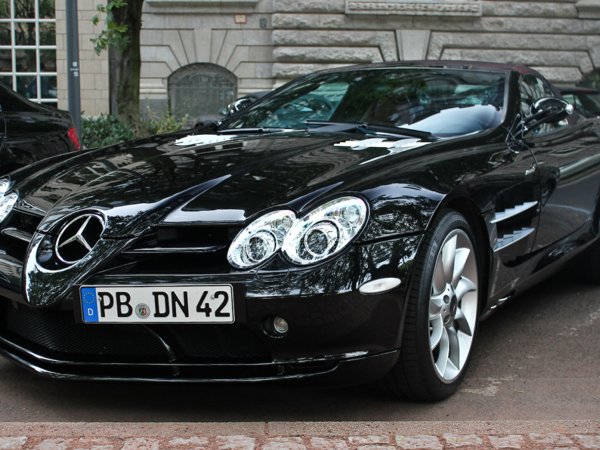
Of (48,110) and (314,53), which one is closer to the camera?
(48,110)

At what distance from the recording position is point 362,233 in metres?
2.58

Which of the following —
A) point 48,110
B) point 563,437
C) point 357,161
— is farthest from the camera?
point 48,110

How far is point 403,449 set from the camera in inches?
95.3

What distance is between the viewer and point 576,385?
10.6ft

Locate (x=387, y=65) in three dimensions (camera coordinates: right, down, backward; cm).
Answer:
(50, -90, -444)

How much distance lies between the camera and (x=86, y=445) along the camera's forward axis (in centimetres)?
242

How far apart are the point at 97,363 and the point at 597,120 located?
3848 millimetres

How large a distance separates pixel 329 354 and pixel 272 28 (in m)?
14.6

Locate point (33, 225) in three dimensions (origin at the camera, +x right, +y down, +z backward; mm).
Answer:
(-1052, 1, -3048)

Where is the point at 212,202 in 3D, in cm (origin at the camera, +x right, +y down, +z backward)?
(-31, -8, -274)

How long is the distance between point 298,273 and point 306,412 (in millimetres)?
688

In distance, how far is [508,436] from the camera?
98.8 inches

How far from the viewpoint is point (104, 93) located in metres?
16.0

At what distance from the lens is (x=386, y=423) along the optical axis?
103 inches

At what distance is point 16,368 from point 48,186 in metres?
0.83

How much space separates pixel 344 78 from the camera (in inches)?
171

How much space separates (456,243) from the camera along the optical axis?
302cm

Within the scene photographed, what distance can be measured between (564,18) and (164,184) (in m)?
15.8

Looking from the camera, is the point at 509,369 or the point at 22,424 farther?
the point at 509,369

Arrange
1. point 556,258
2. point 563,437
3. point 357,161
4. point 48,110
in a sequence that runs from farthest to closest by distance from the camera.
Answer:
point 48,110 > point 556,258 > point 357,161 > point 563,437

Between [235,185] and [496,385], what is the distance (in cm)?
138

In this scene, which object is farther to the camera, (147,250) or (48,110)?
(48,110)
